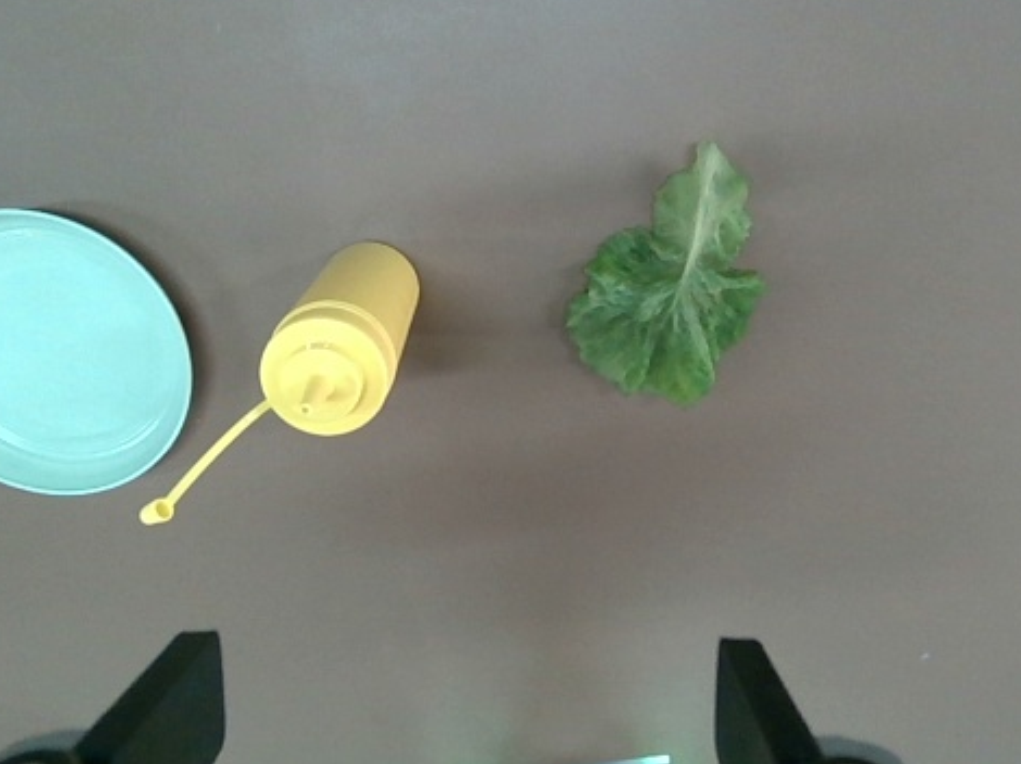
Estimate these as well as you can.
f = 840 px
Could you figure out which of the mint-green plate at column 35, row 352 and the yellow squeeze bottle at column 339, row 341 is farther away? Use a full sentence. Comparing the mint-green plate at column 35, row 352 with the yellow squeeze bottle at column 339, row 341, the object at greater depth is the mint-green plate.
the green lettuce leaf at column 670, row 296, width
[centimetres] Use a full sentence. The green lettuce leaf at column 670, row 296 is approximately 10.7 centimetres in width.
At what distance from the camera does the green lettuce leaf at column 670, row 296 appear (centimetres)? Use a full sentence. The range from the camera to the green lettuce leaf at column 670, row 296 is 54.4 centimetres.
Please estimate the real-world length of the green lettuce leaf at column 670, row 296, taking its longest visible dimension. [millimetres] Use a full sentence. The true length of the green lettuce leaf at column 670, row 296, not its pixel size, is 159 millimetres.
